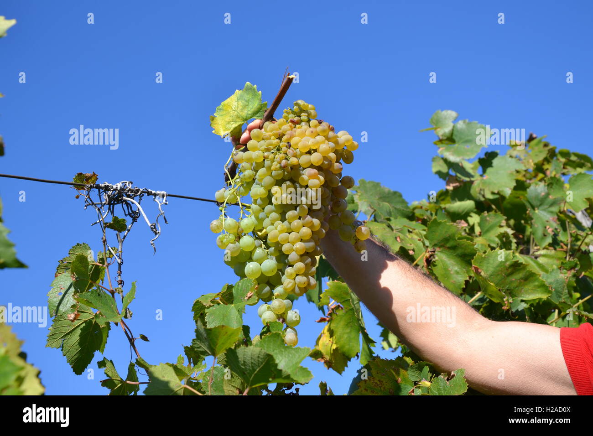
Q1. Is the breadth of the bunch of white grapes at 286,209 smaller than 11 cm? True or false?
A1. False

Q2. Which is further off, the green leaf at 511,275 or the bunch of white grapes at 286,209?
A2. The green leaf

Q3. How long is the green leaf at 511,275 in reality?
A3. Approximately 13.1 cm

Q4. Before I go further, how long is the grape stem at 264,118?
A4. Approximately 15.0 cm

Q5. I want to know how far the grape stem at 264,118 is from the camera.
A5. Approximately 84.1 cm

